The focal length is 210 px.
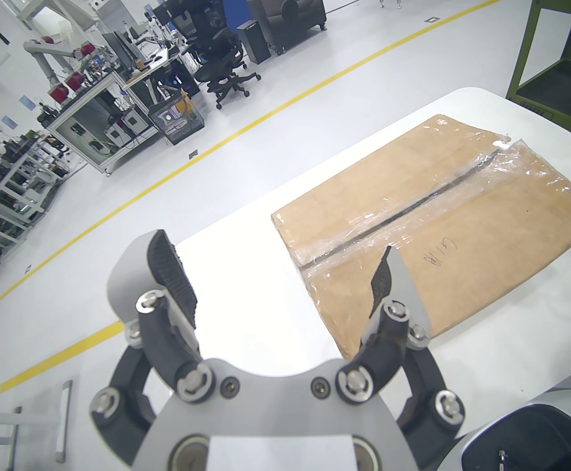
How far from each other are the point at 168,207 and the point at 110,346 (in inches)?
45.88

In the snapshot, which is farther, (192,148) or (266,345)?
(192,148)

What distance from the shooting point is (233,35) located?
233.0cm

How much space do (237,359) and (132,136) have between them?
3.375 metres

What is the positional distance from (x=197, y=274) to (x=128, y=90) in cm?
298.3

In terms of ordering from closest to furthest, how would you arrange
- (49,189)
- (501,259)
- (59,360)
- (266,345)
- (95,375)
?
(501,259) → (266,345) → (95,375) → (59,360) → (49,189)

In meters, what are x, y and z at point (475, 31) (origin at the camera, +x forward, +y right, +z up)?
(1.656, 1.808, 1.870)

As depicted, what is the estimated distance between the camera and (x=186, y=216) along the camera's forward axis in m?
1.761

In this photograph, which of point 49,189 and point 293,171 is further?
point 49,189

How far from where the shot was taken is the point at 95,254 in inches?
79.05

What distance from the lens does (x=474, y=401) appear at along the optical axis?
10.10 inches

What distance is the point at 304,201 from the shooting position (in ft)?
1.079

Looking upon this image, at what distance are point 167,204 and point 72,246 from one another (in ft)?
4.632

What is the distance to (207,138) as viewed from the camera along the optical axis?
2.357 m

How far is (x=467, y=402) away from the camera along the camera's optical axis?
259mm

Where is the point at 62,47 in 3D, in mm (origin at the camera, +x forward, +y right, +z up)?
(2308, -2711, 2392)

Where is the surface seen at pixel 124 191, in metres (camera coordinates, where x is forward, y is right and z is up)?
(2.474, -1.819, 0.542)

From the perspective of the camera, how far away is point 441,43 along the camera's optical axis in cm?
172.9

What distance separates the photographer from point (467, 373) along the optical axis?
0.275 m

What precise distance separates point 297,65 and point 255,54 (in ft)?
3.033

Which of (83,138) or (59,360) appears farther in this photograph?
(83,138)

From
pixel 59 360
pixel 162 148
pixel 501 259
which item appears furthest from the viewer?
pixel 162 148

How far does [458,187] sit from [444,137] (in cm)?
9.7
